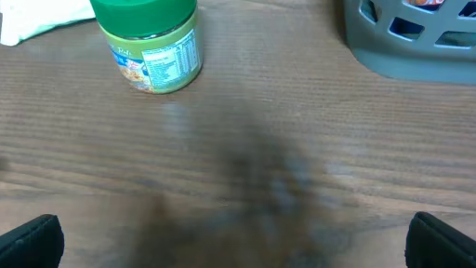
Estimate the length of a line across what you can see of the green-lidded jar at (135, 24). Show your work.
True size ≈ 6.2 cm
Opposite edges: (101, 28), (197, 19)
Size in the image = √((197 - 101)² + (28 - 19)²) = 96 px
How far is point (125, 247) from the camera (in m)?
0.18
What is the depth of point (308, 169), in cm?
19.6
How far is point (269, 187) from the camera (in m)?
0.19
